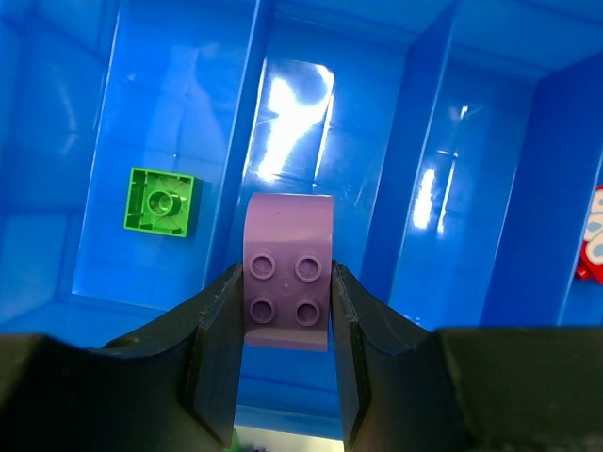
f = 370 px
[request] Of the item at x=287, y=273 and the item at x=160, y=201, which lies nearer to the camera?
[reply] the item at x=287, y=273
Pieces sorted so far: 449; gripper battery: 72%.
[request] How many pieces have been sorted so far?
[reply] 449 pieces
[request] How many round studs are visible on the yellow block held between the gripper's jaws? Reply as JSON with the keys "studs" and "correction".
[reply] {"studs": 4, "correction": "The held block is purple or mauve, not yellow."}
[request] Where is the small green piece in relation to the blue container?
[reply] The small green piece is inside a compartment of the blue container.
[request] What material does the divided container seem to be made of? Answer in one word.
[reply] Plastic
